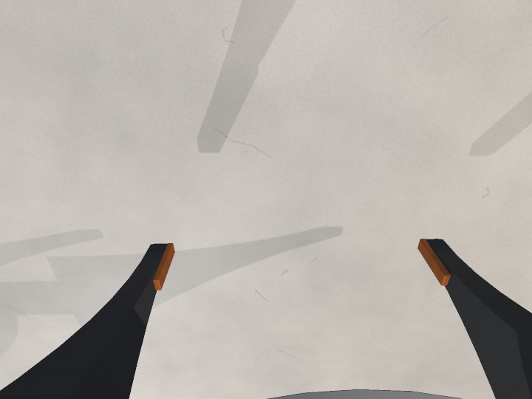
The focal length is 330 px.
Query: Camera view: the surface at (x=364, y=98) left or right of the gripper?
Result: Going by the photo, right.
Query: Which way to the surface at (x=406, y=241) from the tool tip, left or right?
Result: I'd say right.
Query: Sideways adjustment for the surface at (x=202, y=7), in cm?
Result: About 3.0 cm to the left, I think.
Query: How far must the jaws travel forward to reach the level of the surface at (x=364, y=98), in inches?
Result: Close to 0.8 in.
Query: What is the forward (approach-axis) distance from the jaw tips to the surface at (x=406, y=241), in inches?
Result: Around 0.8 in forward.
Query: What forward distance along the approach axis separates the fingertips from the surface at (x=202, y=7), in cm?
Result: The surface at (x=202, y=7): 2.3 cm.
